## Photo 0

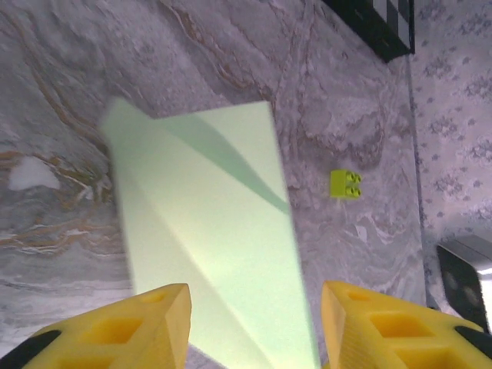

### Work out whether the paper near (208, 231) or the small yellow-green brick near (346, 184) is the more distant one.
small yellow-green brick

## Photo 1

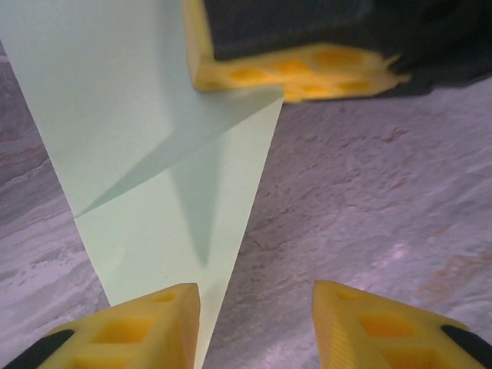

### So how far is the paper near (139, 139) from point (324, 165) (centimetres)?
8.2

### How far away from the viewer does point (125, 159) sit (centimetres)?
12.9

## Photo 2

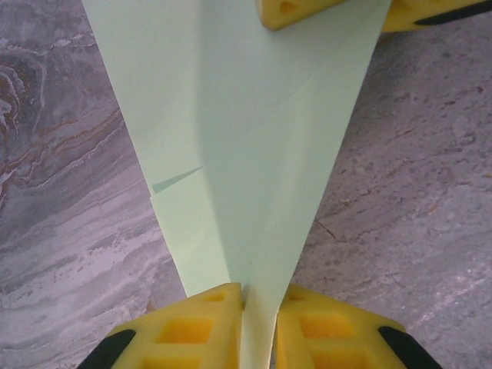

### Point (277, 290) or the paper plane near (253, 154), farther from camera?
paper plane near (253, 154)

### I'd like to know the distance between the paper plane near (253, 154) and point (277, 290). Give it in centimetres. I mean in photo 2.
4.8

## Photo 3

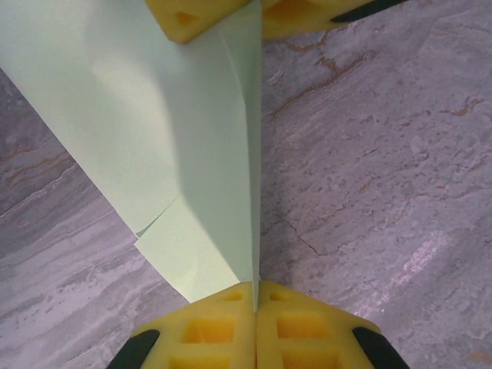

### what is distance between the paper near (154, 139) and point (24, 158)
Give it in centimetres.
5.4

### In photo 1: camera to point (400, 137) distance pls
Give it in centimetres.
13.7

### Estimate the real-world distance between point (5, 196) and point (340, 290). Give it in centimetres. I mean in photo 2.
15.0

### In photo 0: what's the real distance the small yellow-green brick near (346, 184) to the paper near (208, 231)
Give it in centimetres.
22.9

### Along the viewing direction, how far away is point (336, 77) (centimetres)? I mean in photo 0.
37.8

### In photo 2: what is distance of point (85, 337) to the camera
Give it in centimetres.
12.3

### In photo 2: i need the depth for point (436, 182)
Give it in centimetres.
9.8

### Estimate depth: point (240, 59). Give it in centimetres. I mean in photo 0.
26.6

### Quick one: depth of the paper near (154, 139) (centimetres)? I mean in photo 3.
11.7

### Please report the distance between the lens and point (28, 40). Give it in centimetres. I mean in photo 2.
13.8

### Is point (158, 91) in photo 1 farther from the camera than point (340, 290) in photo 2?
Yes

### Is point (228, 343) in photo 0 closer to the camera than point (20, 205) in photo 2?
No

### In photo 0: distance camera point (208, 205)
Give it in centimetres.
15.4

